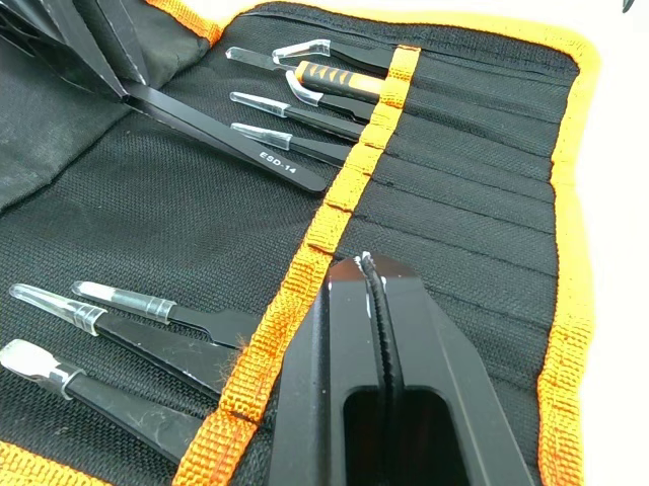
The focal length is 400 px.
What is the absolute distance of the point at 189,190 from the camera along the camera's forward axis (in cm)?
13.4

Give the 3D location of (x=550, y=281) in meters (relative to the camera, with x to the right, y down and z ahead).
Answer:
(0.061, 0.012, 0.105)

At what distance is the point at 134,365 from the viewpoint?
0.315 ft

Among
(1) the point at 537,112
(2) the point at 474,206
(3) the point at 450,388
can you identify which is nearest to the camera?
(3) the point at 450,388

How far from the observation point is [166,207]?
130mm

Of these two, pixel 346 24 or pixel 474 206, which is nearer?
pixel 474 206

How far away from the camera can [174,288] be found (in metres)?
0.108

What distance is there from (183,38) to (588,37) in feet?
0.594

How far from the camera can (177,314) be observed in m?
0.101

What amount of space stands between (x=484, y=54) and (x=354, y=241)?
12.1cm

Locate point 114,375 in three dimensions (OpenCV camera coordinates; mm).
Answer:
(-51, 33, 96)

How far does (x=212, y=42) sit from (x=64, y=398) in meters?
0.163

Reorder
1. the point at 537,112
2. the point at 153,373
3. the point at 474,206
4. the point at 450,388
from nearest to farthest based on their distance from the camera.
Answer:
the point at 450,388
the point at 153,373
the point at 474,206
the point at 537,112

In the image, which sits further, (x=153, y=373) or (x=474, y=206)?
(x=474, y=206)

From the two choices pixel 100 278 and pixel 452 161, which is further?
pixel 452 161

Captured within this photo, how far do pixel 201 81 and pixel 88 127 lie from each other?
0.167 feet

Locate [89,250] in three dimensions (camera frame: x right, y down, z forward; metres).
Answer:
(-0.070, 0.003, 0.117)

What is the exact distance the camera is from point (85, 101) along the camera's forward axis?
14.6 centimetres

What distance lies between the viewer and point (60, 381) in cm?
8.5

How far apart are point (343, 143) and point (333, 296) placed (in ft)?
0.294

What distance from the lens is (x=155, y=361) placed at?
0.304ft

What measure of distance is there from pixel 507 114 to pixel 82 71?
15.4cm

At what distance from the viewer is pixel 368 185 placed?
13.1cm
